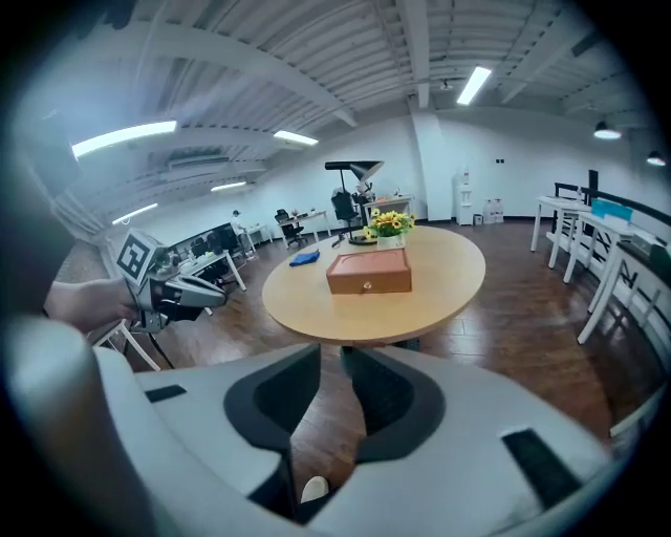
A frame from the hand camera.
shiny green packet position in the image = no shiny green packet in this image
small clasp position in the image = column 367, row 285
